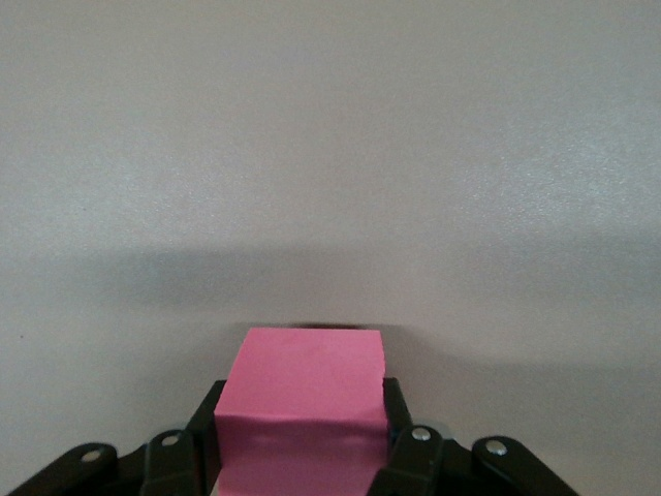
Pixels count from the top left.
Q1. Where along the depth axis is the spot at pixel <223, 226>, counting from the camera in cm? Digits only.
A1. 21

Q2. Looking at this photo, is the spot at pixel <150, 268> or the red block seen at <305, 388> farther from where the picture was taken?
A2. spot at pixel <150, 268>

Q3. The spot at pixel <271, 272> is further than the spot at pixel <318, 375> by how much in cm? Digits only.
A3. 6

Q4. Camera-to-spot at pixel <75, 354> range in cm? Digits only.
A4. 23

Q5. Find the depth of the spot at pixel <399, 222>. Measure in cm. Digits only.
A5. 20

